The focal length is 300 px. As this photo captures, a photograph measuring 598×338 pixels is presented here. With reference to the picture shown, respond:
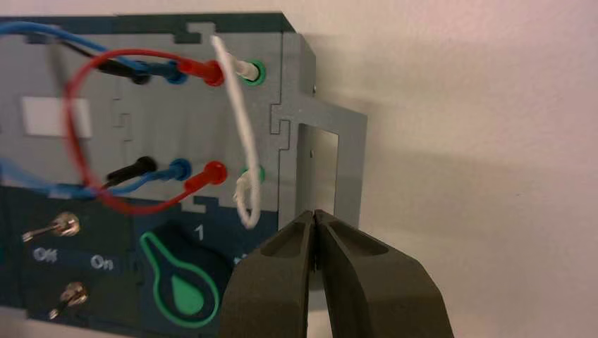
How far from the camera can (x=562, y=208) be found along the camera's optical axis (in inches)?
8.49

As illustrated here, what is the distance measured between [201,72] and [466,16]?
0.591 ft

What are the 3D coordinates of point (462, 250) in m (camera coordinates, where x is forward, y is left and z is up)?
(0.235, -0.133, -0.063)

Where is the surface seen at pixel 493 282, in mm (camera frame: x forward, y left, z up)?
(239, -160, -90)

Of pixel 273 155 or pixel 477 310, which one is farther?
pixel 477 310

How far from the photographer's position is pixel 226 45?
0.160m

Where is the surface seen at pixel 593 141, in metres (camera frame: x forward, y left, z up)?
(0.203, -0.203, 0.020)

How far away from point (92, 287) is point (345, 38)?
0.845 feet

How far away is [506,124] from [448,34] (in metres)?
0.075

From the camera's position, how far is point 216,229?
186 millimetres

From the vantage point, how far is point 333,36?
0.716 ft

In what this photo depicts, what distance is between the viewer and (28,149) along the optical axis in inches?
7.79

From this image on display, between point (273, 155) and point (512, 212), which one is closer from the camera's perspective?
point (273, 155)

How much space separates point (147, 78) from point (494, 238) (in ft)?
0.879

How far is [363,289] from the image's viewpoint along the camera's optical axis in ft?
0.235

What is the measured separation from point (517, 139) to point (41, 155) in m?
0.326

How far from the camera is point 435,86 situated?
213 mm

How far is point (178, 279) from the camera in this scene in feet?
0.569

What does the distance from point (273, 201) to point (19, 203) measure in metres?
0.184

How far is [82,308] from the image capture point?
0.725ft

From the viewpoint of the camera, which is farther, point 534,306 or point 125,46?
point 534,306
